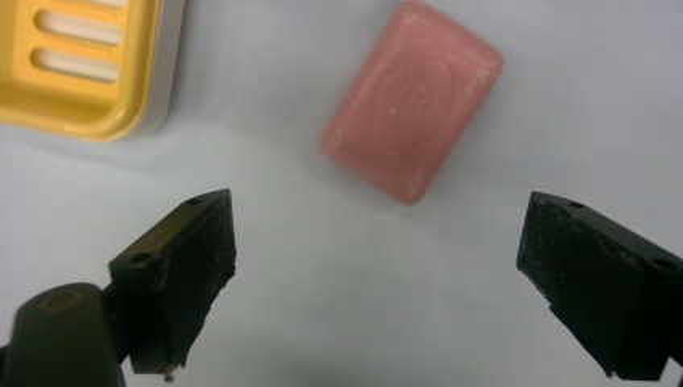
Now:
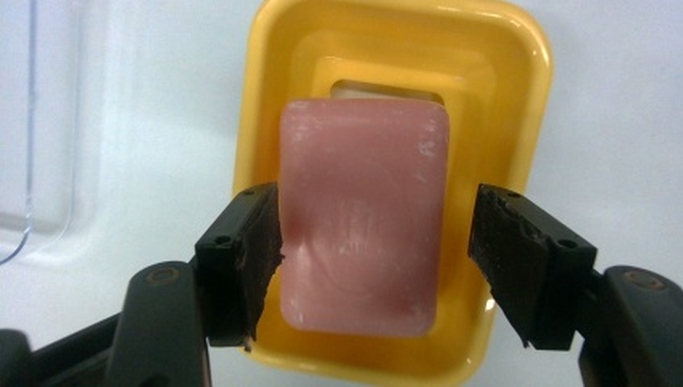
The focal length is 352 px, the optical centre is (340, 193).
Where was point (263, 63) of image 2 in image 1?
out of view
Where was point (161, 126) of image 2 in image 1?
out of view
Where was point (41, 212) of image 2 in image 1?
out of view
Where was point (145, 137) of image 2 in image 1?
out of view
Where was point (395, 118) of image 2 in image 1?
moved
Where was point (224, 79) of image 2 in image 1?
out of view
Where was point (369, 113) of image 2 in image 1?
moved
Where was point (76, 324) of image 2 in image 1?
out of view
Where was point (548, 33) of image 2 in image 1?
out of view
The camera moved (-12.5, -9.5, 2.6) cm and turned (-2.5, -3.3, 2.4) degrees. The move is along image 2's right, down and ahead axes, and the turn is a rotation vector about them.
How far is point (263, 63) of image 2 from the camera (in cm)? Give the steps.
In image 1: out of view, so can't triangulate
Depth ≈ 10.9 cm
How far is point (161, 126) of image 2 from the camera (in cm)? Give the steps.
In image 1: out of view, so can't triangulate
Depth ≈ 15.0 cm
